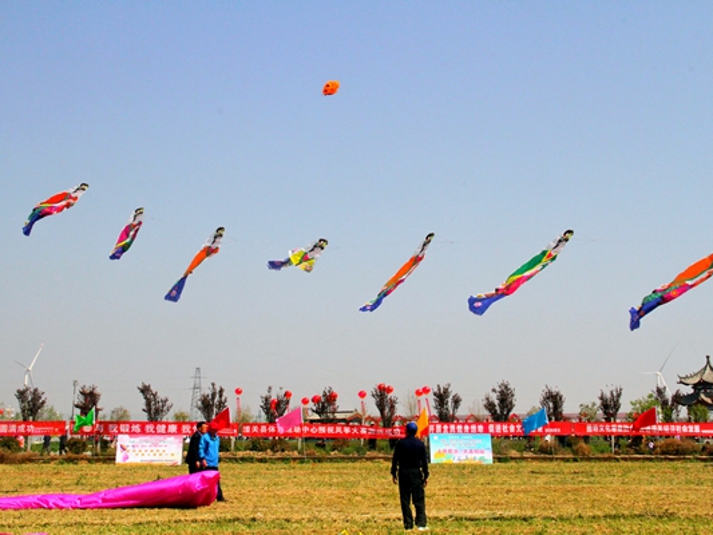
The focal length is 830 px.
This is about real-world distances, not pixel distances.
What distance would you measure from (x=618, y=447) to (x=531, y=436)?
16.4ft

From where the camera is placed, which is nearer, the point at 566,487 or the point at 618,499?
the point at 618,499

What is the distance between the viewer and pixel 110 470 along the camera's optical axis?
2301 cm

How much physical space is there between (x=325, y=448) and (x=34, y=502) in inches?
890

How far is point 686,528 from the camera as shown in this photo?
10095mm

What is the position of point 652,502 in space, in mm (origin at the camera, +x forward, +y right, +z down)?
(13365, 4793, 3807)

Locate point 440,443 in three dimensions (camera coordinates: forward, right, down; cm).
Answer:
(2774, 283, 590)

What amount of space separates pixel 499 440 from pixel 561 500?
20156mm

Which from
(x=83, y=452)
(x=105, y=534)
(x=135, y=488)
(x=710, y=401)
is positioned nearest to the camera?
(x=105, y=534)

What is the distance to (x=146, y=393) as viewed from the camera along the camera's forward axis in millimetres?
51863

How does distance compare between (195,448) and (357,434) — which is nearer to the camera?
(195,448)

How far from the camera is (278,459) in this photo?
2997cm

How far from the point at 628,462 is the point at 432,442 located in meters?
7.54

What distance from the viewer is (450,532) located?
9.63 metres

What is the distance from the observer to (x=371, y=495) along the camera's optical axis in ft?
48.9

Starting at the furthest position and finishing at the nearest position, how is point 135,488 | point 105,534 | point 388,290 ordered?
point 388,290 > point 135,488 > point 105,534

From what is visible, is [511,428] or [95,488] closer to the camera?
[95,488]

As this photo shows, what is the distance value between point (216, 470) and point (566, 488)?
7.01 metres

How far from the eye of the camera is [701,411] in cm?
5729

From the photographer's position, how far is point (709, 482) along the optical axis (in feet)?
59.8

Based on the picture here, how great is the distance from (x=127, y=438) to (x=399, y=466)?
60.0 ft

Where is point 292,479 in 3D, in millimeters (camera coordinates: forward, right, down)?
(19212, -1485, 4910)

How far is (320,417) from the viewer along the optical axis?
2169 inches
